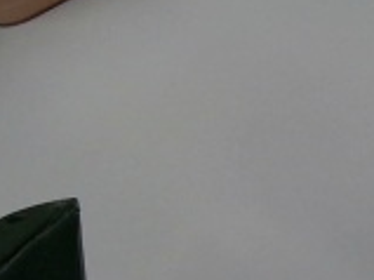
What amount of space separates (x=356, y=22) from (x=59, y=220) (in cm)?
25.7

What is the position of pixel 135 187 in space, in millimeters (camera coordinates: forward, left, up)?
(254, 24, -23)

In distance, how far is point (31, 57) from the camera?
0.407 m

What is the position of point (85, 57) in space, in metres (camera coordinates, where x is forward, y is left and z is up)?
(0.379, 0.068, 0.056)

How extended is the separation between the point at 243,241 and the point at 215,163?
53 mm

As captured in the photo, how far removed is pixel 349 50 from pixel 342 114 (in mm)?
56

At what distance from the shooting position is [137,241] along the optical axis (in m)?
0.226

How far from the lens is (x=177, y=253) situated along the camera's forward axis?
0.213 metres

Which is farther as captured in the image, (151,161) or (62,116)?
(62,116)

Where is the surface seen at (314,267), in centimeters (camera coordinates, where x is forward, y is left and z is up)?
(18.3, -4.7, -4.7)

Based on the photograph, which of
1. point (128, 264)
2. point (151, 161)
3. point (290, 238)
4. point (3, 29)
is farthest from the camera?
point (3, 29)

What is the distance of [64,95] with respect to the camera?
1.141 ft

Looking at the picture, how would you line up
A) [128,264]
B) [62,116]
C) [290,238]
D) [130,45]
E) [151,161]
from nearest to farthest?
[290,238] < [128,264] < [151,161] < [62,116] < [130,45]

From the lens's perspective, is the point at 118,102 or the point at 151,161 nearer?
the point at 151,161

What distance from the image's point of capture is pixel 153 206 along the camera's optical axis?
24.0 cm

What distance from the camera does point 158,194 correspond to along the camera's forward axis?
0.245 metres

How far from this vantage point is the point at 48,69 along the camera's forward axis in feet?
1.254

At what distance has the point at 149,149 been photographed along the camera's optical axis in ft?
0.895

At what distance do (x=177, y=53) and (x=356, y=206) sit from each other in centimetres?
18.1

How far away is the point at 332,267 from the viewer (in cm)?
18.0

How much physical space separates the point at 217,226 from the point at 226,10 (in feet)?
0.642

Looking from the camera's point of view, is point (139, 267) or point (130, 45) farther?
point (130, 45)
